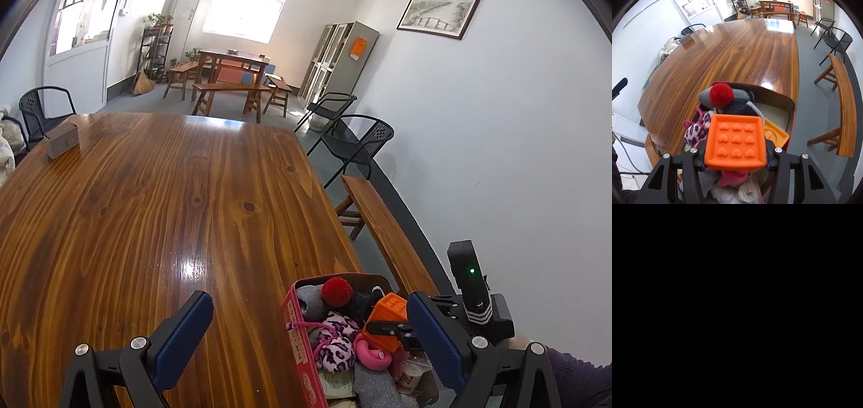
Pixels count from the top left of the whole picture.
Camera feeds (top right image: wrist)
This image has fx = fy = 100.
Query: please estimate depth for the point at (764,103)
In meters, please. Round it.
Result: 0.21 metres
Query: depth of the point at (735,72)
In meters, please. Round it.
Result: 0.27 metres
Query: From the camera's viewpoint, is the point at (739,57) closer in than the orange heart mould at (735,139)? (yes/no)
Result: No
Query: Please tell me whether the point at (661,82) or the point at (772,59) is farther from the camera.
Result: The point at (661,82)
